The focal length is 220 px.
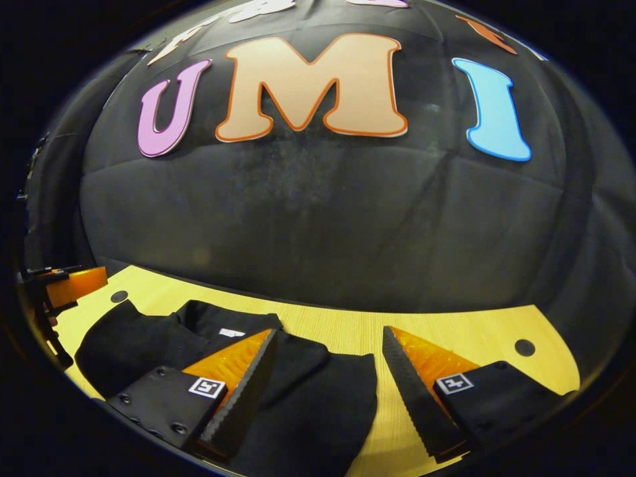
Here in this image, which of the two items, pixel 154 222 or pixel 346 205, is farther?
pixel 154 222

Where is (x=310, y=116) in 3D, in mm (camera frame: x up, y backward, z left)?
(239, -321, 15)

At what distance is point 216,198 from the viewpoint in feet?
1.294

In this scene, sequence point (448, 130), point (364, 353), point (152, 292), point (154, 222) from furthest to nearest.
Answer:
point (154, 222)
point (152, 292)
point (448, 130)
point (364, 353)

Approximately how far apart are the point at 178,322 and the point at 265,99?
1.500 feet

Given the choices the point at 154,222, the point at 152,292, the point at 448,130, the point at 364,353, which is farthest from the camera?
the point at 154,222

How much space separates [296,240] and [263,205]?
9.5cm

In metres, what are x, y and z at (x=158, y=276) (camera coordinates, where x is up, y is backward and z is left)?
(-0.093, -0.424, 0.398)

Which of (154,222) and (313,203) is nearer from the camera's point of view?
(313,203)

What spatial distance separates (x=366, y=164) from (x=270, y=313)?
1.018ft

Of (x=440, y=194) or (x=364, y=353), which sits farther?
(x=440, y=194)

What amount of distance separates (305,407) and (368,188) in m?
0.359

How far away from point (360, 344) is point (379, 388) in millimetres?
87

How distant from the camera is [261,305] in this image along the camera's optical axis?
366 millimetres

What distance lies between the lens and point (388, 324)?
1.024 feet

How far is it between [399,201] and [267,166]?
23.7 centimetres

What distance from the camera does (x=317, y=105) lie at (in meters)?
0.312

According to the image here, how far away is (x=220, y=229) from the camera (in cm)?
41.4

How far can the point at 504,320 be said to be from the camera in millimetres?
282

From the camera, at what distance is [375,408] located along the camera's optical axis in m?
0.155

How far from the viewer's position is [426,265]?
0.365 m

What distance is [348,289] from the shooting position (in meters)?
0.406

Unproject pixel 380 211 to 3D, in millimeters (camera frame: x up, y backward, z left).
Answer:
(53, -355, -105)
